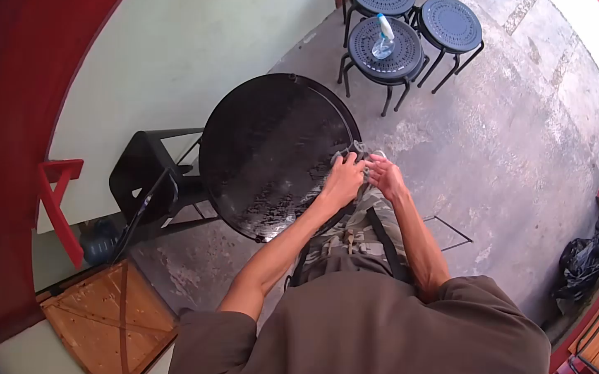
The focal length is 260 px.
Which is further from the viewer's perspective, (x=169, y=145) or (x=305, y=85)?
(x=169, y=145)

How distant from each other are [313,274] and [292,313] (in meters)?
0.25

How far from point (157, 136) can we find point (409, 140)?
120.6 cm

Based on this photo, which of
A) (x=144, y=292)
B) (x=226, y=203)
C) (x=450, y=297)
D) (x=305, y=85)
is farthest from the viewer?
(x=144, y=292)

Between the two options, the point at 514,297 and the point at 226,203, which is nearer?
the point at 226,203

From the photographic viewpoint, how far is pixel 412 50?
31.72 inches

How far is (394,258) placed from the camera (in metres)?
0.50

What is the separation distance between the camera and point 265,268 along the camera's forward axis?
0.40 meters

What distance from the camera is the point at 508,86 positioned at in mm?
1118

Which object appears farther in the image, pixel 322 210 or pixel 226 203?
pixel 226 203

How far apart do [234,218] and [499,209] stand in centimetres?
148.5

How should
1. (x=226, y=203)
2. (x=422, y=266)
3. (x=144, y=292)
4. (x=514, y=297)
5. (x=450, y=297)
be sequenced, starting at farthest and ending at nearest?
1. (x=144, y=292)
2. (x=514, y=297)
3. (x=226, y=203)
4. (x=422, y=266)
5. (x=450, y=297)

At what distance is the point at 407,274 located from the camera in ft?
1.49

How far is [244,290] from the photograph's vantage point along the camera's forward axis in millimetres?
353

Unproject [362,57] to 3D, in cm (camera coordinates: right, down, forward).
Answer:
(22.6, -48.7, 84.6)

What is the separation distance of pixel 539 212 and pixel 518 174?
0.34m

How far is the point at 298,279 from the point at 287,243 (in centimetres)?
13.8

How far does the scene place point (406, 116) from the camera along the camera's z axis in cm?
127.1

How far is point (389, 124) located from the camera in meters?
1.30

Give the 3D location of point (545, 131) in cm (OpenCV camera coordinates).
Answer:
(162.4, -35.4, 106.7)

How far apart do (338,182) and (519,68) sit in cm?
166.4

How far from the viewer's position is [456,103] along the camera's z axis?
1.21m

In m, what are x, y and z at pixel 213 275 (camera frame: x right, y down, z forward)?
(-0.599, 0.604, 1.609)
